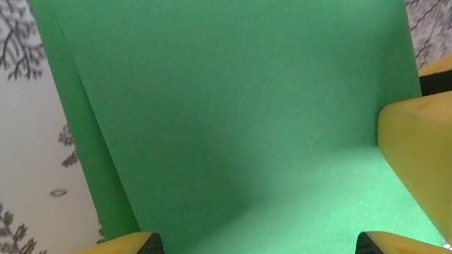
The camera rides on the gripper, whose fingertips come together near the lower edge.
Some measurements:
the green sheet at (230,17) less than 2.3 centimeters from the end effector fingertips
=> No.
